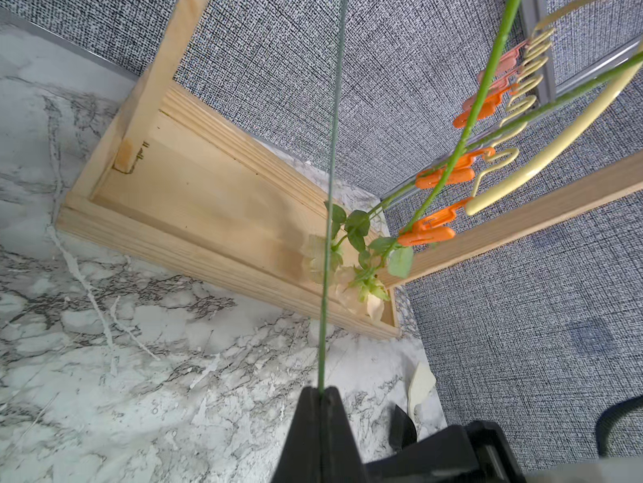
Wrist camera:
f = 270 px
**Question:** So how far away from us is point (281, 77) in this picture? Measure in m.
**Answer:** 0.498 m

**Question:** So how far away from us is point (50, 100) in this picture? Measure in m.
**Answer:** 0.305 m

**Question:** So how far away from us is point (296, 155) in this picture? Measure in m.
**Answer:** 0.653 m

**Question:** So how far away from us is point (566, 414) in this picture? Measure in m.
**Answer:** 0.593 m

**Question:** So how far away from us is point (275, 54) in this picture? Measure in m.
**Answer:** 0.461 m

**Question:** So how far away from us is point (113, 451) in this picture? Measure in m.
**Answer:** 0.235 m

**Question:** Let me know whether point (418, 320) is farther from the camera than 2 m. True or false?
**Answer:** false

